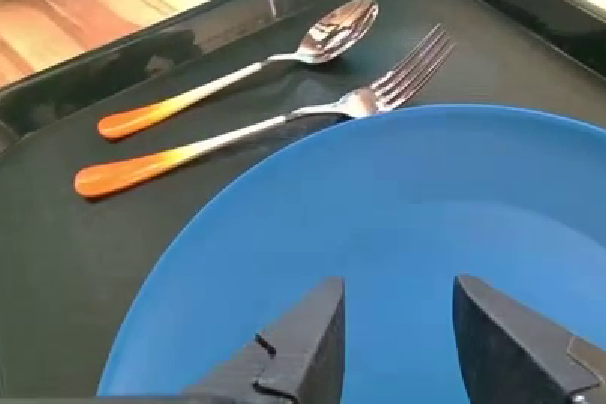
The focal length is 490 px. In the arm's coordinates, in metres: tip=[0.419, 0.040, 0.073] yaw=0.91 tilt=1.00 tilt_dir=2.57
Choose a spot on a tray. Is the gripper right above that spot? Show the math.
Tray: pixel (51, 254)
Going straight down, the gripper lands at: (417, 395)
Gap right in the image ≈ -0.166 m
Gap up in the image ≈ 0.069 m
Image right, in the arm's axes = (cos(yaw), sin(yaw)) = (cos(0.91), sin(0.91)) = (0.614, 0.790)
Image up, in the arm's axes = (-sin(yaw), cos(yaw)) = (-0.790, 0.614)
Move = gap right · image right + gap up · image up = -0.166 · (0.614, 0.790) + 0.069 · (-0.790, 0.614) = (-0.156, -0.089) m
Target = tip + move = (0.419, 0.040) + (-0.156, -0.089) = (0.263, -0.049) m
Length of the move = √((-0.156)² + (-0.089)²) = 0.180 m
Lined up (within 0.02 m)? 0.180 ≥ 0.02, so no
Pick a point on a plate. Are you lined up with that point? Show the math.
Plate: pixel (471, 254)
Going straight down, the gripper lands at: (417, 395)
Gap right in the image ≈ 0.026 m
Gap up in the image ≈ 0.057 m
Image right, in the arm's axes = (cos(yaw), sin(yaw)) = (cos(0.91), sin(0.91)) = (0.614, 0.790)
Image up, in the arm's axes = (-sin(yaw), cos(yaw)) = (-0.790, 0.614)
Move = gap right · image right + gap up · image up = 0.026 · (0.614, 0.790) + 0.057 · (-0.790, 0.614) = (-0.029, 0.056) m
Target = tip + move = (0.419, 0.040) + (-0.029, 0.056) = (0.390, 0.096) m
Length of the move = √((-0.029)² + 0.056²) = 0.063 m
Lined up (within 0.02 m)? 0.063 ≥ 0.02, so no
